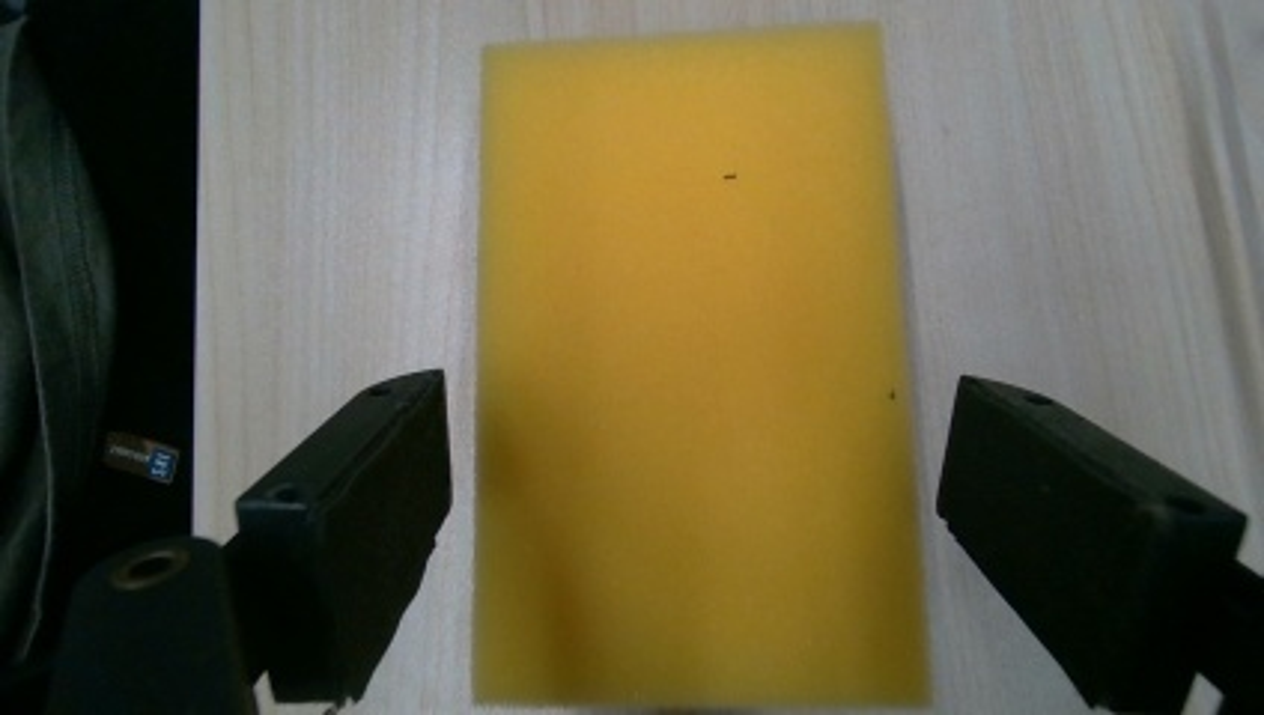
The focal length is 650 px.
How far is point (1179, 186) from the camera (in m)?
0.134
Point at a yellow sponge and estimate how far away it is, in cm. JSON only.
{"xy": [699, 564], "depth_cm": 10.0}
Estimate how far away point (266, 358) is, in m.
0.145
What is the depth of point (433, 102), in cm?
15.0
